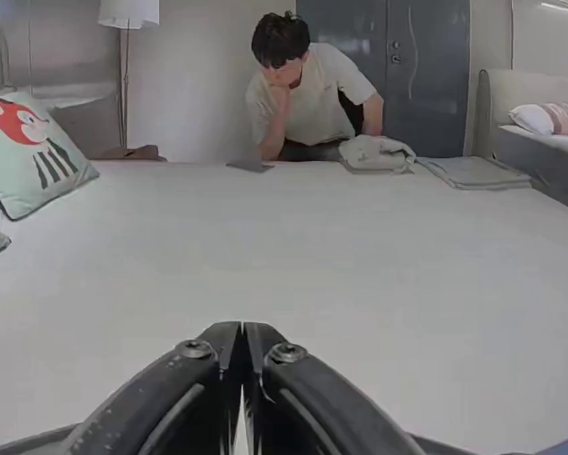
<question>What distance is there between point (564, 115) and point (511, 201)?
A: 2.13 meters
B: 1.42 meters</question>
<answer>A: 2.13 meters</answer>
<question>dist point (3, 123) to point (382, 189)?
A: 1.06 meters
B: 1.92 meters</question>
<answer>A: 1.06 meters</answer>
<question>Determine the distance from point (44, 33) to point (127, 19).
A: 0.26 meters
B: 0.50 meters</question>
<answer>B: 0.50 meters</answer>
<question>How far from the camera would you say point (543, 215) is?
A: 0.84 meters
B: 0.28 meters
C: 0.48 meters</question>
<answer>A: 0.84 meters</answer>
